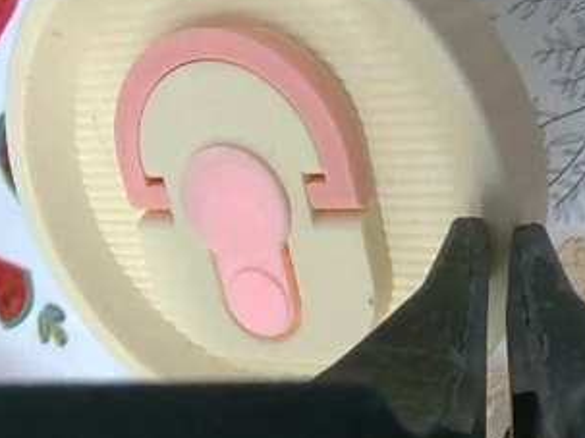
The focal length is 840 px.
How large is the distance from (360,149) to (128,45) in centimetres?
5.4

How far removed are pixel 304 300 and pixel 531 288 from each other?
76 mm

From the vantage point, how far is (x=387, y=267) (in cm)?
16.2

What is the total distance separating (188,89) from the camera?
0.551 ft

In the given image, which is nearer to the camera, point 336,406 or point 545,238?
point 336,406

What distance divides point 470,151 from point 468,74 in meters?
0.013

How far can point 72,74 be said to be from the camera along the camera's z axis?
0.617ft

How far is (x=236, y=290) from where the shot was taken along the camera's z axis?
7.12 inches

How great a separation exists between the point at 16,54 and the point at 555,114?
4.78 inches

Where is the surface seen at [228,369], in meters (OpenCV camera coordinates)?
(-0.012, 0.032, 0.195)

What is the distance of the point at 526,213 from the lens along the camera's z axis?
0.140m

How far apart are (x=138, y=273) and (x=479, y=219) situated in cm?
9.2

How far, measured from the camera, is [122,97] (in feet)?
0.586

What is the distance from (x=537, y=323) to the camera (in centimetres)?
9.2

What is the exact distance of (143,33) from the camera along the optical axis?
0.173 meters

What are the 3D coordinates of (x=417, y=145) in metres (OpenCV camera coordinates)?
(0.022, -0.013, 0.148)

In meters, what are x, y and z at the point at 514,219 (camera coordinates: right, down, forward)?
(0.037, 0.000, 0.136)

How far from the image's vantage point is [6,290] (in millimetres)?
392

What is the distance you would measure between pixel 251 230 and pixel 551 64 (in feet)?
0.278
